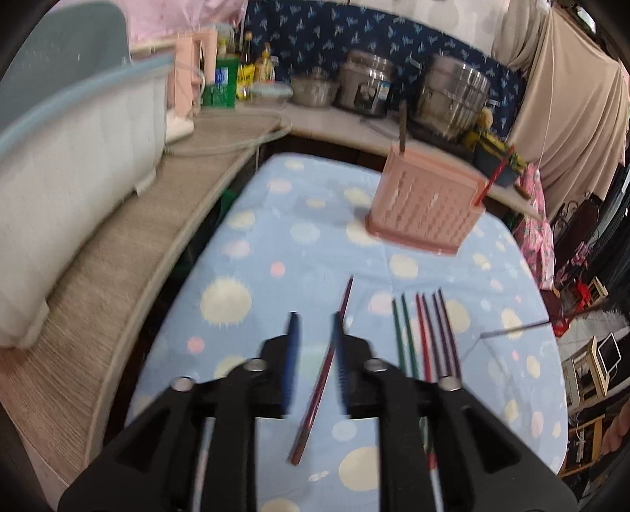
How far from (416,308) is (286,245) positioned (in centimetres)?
20.2

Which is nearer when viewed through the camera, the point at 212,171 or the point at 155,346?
the point at 155,346

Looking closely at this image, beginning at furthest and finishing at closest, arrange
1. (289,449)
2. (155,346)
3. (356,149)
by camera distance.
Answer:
(356,149) > (155,346) > (289,449)

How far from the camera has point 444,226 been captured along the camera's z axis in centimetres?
35.4

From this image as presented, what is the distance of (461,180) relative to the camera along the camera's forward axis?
0.953ft

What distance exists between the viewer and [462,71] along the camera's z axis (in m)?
0.531

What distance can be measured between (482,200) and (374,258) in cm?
73.4

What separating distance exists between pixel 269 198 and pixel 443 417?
40.6 centimetres

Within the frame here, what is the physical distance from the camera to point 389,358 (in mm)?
252

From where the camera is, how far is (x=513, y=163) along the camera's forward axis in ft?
1.984

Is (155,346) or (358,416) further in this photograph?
(155,346)

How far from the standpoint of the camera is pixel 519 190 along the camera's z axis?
30.44 inches

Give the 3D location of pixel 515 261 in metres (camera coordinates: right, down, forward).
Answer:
(0.479, 0.015, 0.435)

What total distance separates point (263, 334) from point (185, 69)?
591 mm

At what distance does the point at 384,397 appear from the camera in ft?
0.200

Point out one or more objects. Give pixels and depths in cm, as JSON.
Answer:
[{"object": "thin stick", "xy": [516, 329], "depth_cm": 30.1}, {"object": "tabletop", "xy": [315, 244], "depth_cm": 35.4}, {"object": "dark red chopstick", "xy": [322, 370], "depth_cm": 23.3}, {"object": "pink basket", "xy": [425, 212], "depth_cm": 34.1}]

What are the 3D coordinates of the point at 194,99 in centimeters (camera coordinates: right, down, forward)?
(-31.8, -40.9, 48.1)

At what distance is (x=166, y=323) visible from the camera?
232mm
